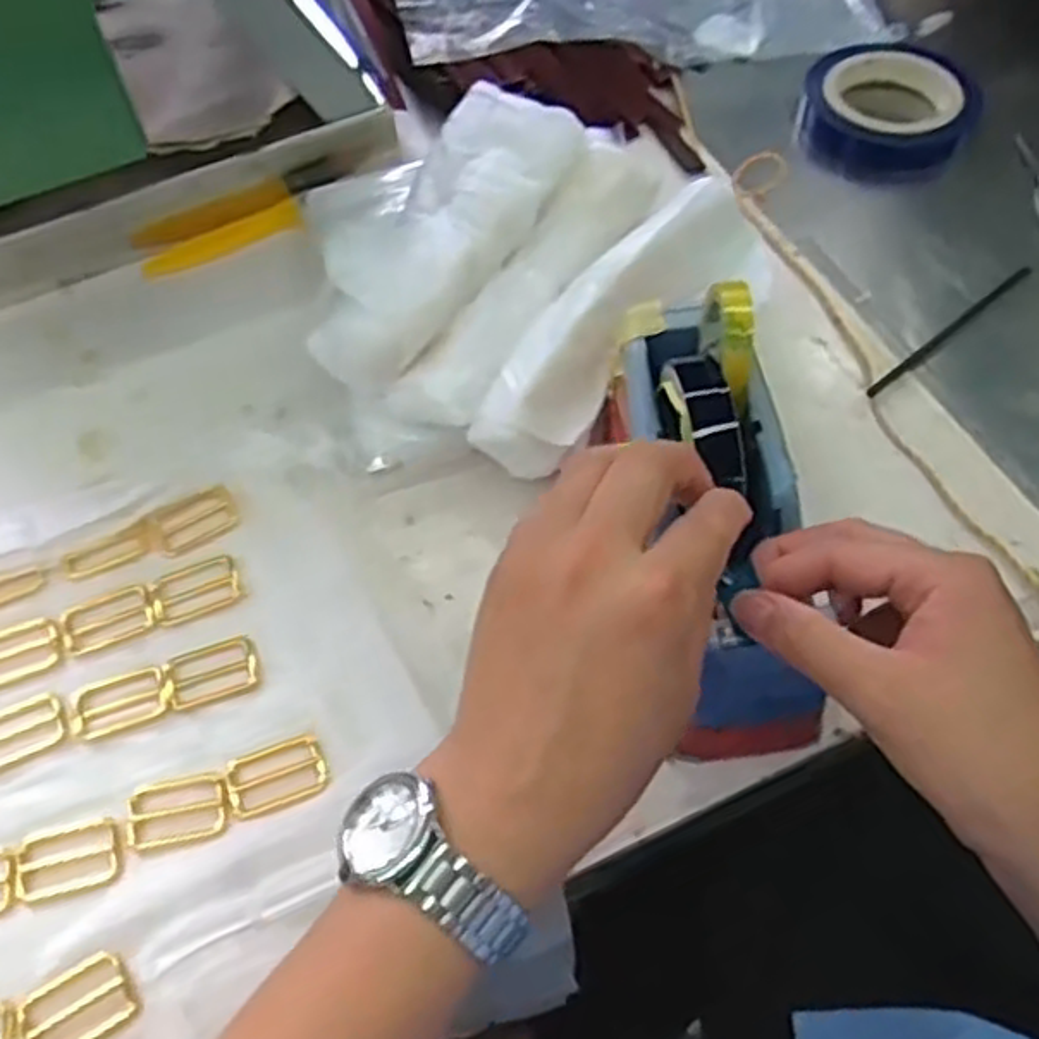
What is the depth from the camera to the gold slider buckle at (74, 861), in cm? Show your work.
Edge pixels: (14, 875), (122, 849)
Actual size across the line of sight ≈ 5.0 cm
Size in pixels = √((122 − 14)² + (875 − 849)²) = 111 px
Focal length ≈ 990 px
Distance = focal length × actual size / size in pixels = 990 × 5.0 / 111 = 44.6 cm
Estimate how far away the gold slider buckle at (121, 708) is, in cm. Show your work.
Edge pixels: (71, 721), (172, 688)
Actual size across the line of sight ≈ 5.2 cm
Size in pixels = √((172 − 71)² + (721 − 688)²) = 106 px
Distance = focal length × actual size / size in pixels = 990 × 5.2 / 106 = 48.6 cm
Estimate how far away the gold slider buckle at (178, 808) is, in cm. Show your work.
Edge pixels: (126, 824), (229, 802)
Actual size across the line of sight ≈ 4.8 cm
Size in pixels = √((229 − 126)² + (824 − 802)²) = 105 px
Distance = focal length × actual size / size in pixels = 990 × 4.8 / 105 = 45.3 cm
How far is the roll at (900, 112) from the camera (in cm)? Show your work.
Edge pixels: (796, 112), (980, 112)
Actual size across the line of sight ≈ 12.8 cm
Size in pixels = 980 − 796 = 184 px
Distance = focal length × actual size / size in pixels = 990 × 12.8 / 184 = 68.9 cm
